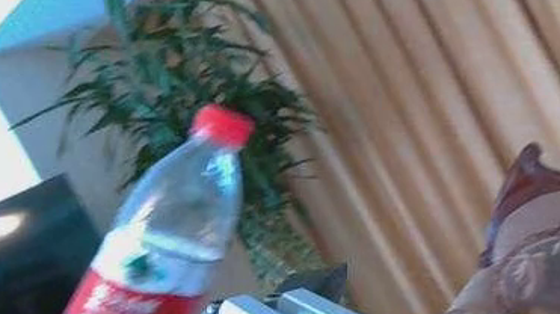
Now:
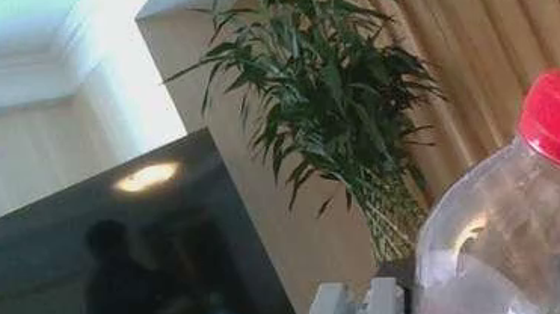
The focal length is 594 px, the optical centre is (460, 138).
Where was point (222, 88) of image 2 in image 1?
[82, 131]
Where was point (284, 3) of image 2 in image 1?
[149, 40]
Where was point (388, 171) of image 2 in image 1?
[270, 207]
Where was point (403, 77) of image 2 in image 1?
[281, 111]
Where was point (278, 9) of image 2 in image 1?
[143, 46]
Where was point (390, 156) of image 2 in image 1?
[271, 191]
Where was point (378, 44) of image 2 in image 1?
[253, 79]
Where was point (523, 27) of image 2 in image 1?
[398, 59]
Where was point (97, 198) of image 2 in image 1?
out of view
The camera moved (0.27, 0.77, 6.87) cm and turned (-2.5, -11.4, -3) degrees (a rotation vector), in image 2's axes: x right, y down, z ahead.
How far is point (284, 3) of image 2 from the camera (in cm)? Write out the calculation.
In image 1: (149, 40)
Lens distortion: small
Corrected for the turn = (149, 40) rotated by (2.5, 11.4, 3) degrees = (291, 10)
Disparity in x = 291 - 284 = 7 px, too small to triangulate
Estimated depth ~ 228.1 cm
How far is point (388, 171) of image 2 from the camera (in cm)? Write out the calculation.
In image 1: (270, 207)
Lens distortion: small
Corrected for the turn = (270, 207) rotated by (2.5, 11.4, 3) degrees = (392, 172)
Disparity in x = 392 - 388 = 4 px, too small to triangulate
Estimated depth ~ 221.7 cm
